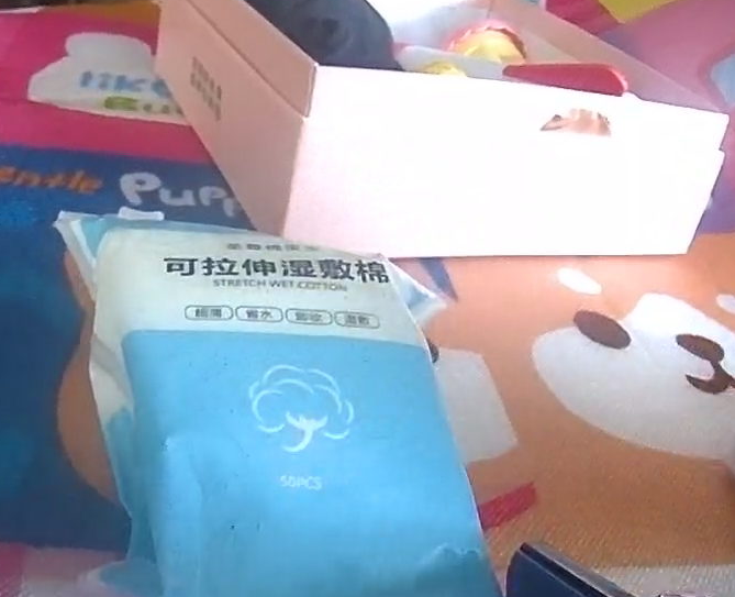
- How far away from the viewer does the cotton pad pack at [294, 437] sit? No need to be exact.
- That's 14 centimeters.
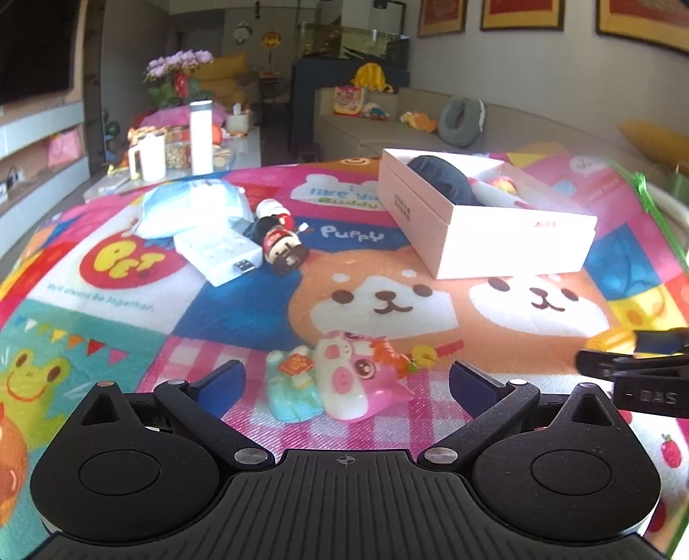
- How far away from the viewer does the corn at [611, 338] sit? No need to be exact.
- That's 22 centimeters.
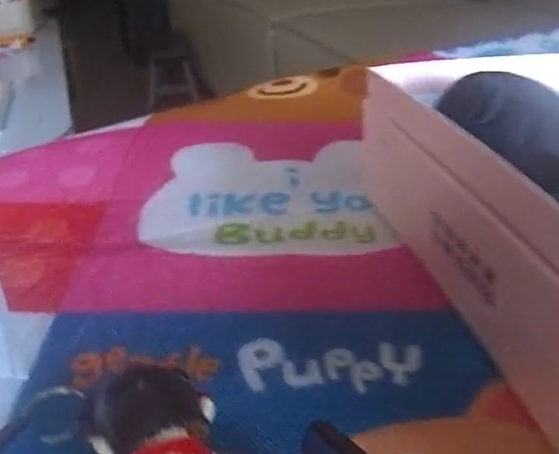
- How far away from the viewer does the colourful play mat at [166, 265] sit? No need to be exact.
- That's 27 centimeters.
